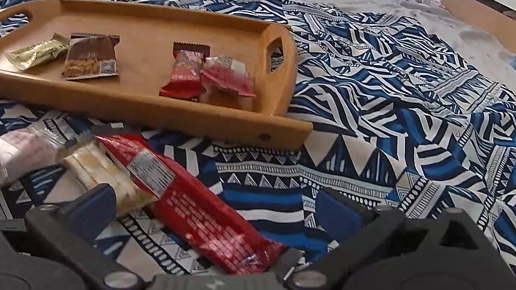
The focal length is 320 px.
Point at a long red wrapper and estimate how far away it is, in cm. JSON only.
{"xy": [195, 207], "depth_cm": 16.2}
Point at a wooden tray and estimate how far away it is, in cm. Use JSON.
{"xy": [151, 24], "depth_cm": 41.8}
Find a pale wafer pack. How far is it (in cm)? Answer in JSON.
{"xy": [98, 169], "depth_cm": 17.6}
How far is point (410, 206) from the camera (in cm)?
18.2
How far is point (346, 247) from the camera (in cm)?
6.6
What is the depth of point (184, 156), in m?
0.218
